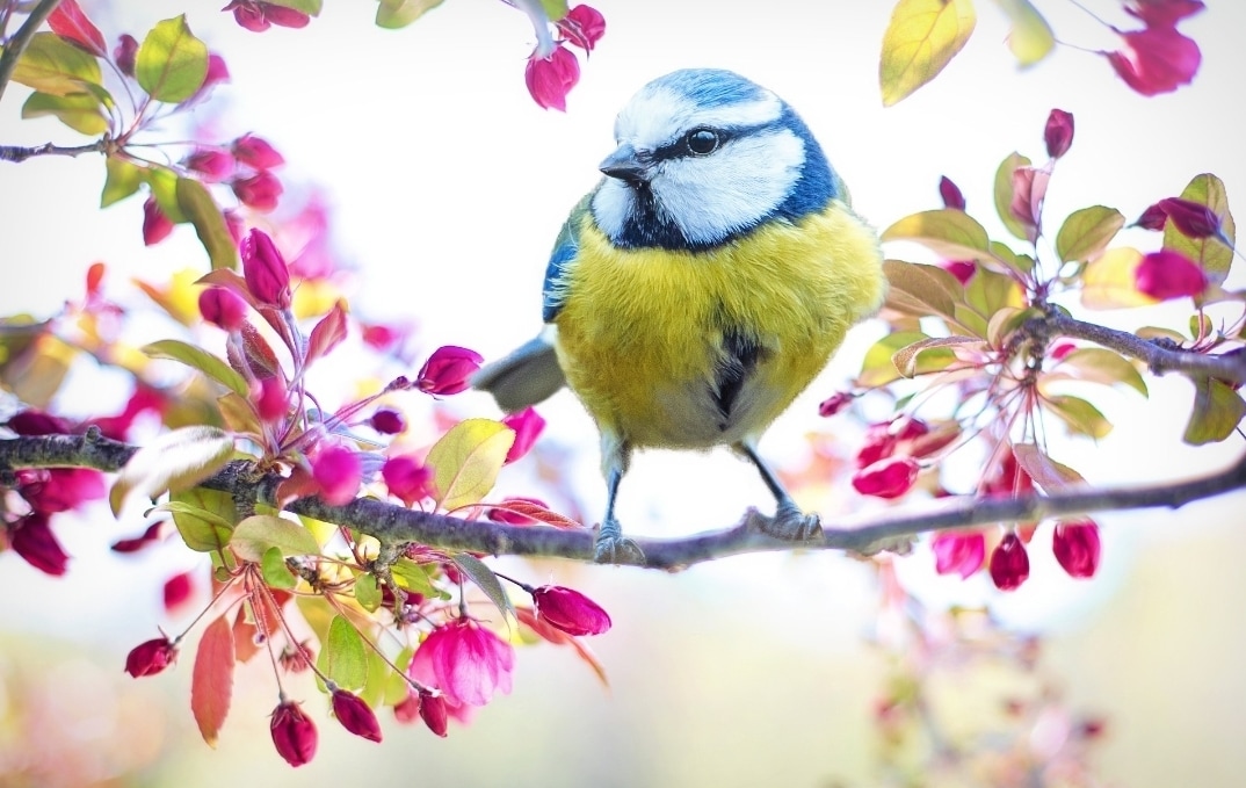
The true width of the pink-tinged leaf at (214, 678) is 0.6 centimetres.
Width-wise, the blue tit bird comes in at 4.9 centimetres.
Depth comparison of the pink-tinged leaf at (214, 678) and the blue tit bird: the farther is the blue tit bird.
